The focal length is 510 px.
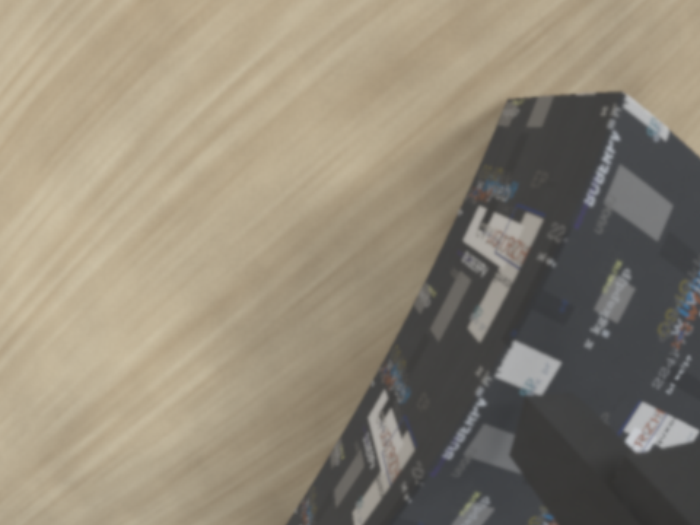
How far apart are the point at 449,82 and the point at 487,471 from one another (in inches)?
4.00

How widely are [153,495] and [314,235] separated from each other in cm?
11.2

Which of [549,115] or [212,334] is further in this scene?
[212,334]

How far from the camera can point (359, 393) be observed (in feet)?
0.521

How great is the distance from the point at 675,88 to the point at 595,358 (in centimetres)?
11.1

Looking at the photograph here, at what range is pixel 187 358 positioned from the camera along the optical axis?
149 mm

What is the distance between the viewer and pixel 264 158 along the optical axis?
0.137 metres

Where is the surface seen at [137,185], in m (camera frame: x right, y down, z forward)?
(-0.059, -0.023, 0.134)

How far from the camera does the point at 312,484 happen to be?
0.164m

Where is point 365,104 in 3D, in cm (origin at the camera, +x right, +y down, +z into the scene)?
(0.5, -4.4, 13.6)

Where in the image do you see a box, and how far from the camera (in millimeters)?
(506, 314), 101 millimeters

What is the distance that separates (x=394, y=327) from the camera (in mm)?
154

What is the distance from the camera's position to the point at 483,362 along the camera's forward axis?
0.101 metres

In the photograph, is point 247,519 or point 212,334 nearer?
point 212,334

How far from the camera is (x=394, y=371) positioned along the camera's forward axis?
144 millimetres

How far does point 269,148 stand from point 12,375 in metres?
0.117

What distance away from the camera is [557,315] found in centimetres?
9.5
